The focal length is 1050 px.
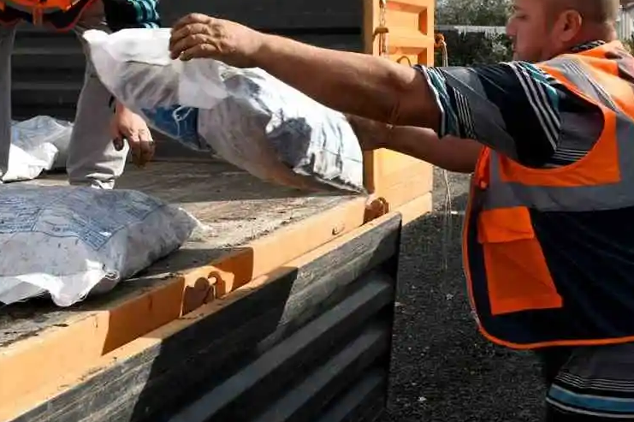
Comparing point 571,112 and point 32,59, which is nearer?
point 571,112

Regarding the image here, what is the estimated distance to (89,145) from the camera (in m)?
3.02

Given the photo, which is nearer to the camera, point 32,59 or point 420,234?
point 32,59

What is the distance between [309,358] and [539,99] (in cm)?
89

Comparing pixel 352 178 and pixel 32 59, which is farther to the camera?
pixel 32 59

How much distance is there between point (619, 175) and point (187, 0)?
2.54m

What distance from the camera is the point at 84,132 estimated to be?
3.01 meters

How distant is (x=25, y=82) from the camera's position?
431 cm

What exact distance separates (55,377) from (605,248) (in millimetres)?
960

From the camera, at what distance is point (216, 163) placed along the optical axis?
12.2 feet

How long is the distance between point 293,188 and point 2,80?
40.3 inches

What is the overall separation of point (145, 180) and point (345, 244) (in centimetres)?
108

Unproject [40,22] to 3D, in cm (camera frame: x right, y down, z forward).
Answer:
(-77, -53, 298)

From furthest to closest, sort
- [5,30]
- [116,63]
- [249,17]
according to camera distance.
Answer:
1. [249,17]
2. [5,30]
3. [116,63]

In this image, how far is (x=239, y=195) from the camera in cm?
299

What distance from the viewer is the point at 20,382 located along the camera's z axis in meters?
1.45

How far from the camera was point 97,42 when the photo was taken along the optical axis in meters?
2.10

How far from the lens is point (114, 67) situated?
6.80 ft

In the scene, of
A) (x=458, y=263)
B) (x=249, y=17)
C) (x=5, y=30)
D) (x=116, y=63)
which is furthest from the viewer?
(x=458, y=263)

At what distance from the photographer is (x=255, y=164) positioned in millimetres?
2444

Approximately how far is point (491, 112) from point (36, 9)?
157 cm

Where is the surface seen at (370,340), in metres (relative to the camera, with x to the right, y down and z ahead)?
(0.14, 0.34, 2.84)

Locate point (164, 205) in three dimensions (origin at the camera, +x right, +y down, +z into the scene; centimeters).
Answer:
(-31, -1, 221)
